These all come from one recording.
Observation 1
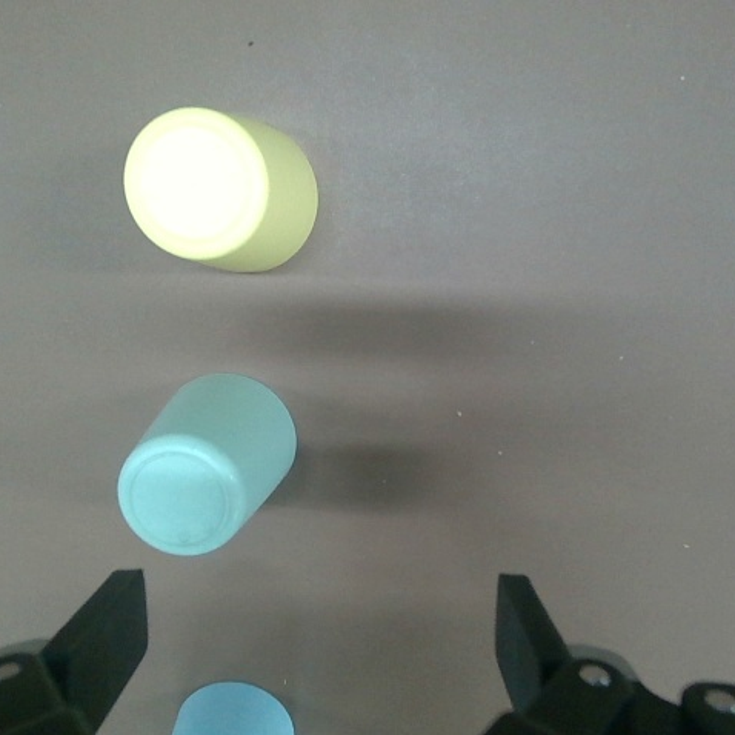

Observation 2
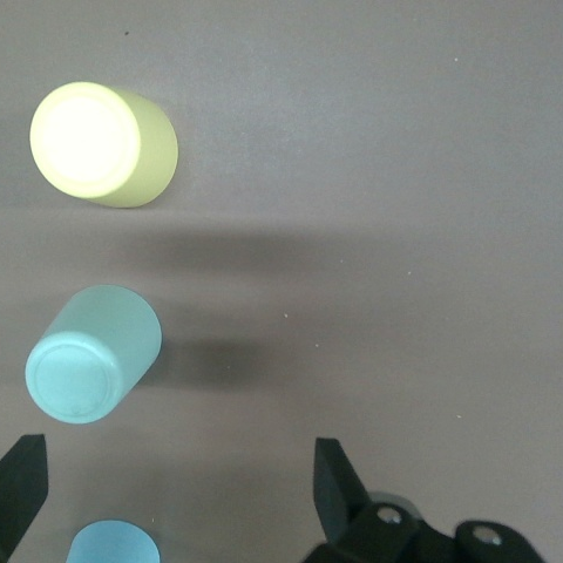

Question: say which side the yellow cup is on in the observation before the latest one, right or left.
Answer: left

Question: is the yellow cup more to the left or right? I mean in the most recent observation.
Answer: left

